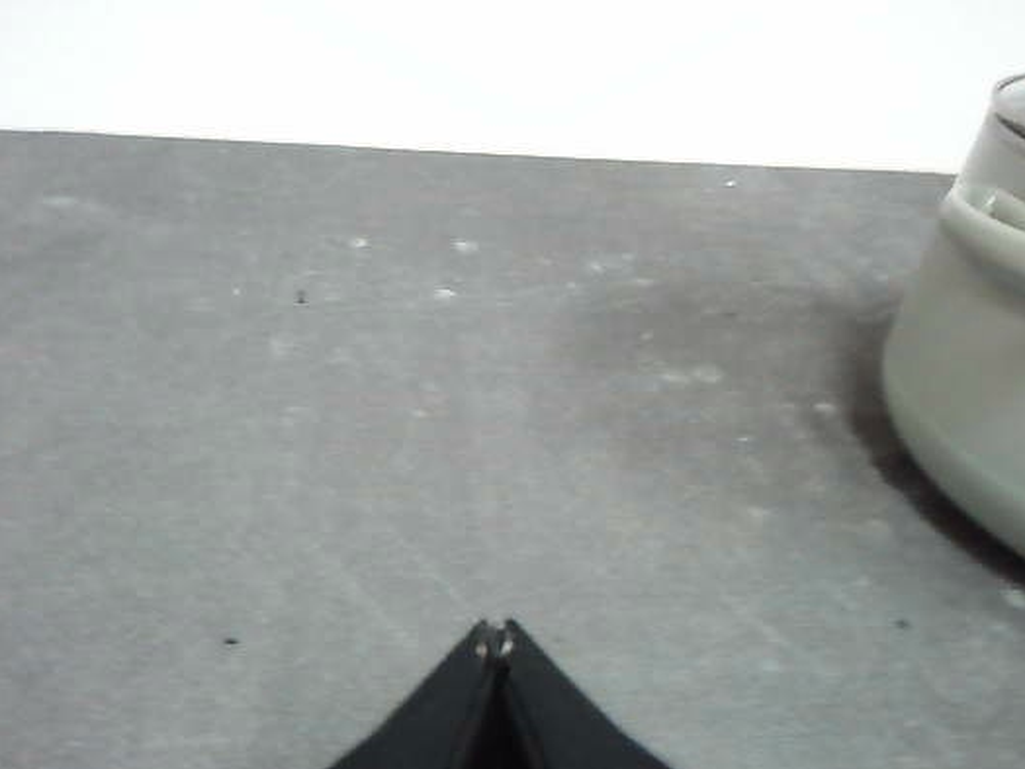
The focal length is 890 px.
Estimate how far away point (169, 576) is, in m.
0.291
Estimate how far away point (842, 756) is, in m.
0.255
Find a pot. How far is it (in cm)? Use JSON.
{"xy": [1010, 411], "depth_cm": 29.7}
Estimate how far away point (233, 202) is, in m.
0.574
